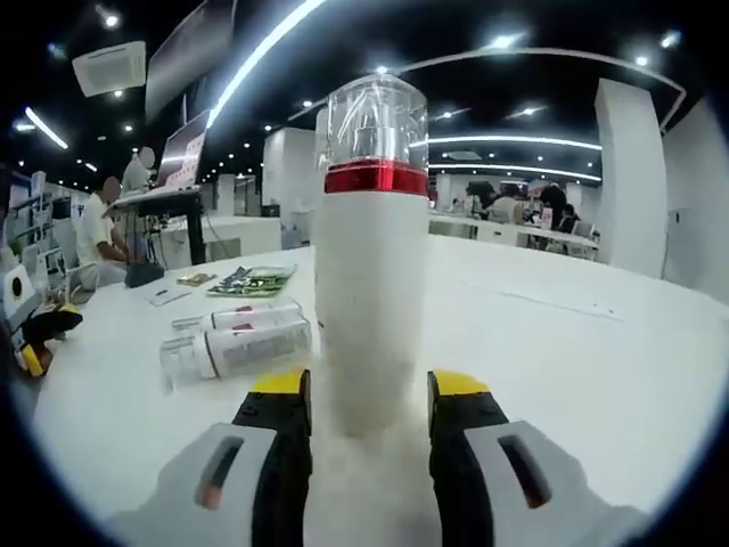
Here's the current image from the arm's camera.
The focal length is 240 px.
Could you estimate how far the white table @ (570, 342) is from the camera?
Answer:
About 6.8 in.
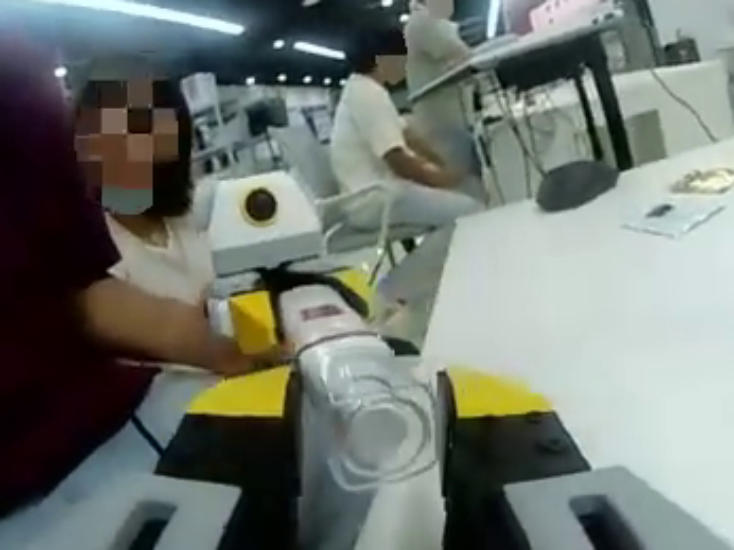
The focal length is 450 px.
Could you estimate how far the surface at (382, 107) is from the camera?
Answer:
About 66.2 in.
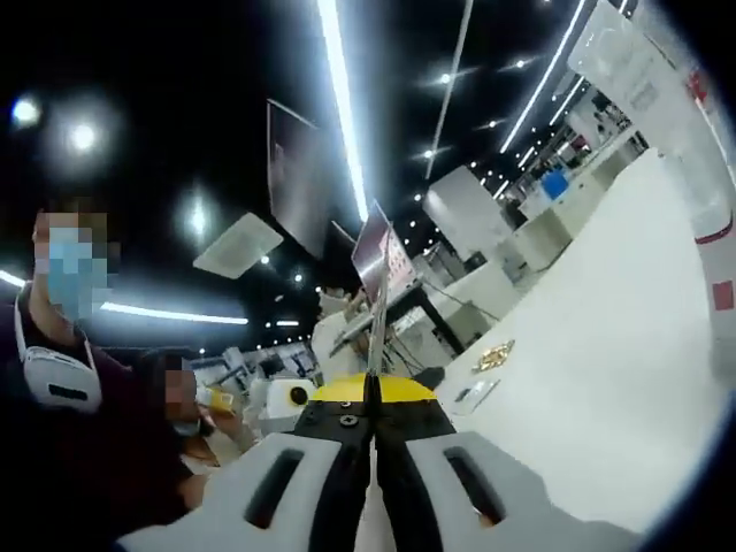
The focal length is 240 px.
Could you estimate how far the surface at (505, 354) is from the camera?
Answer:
About 11.7 in.
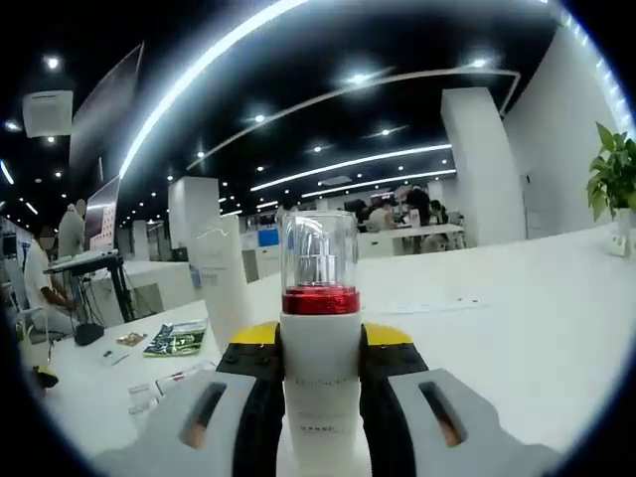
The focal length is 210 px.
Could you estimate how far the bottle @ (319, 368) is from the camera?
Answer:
About 3.4 in.
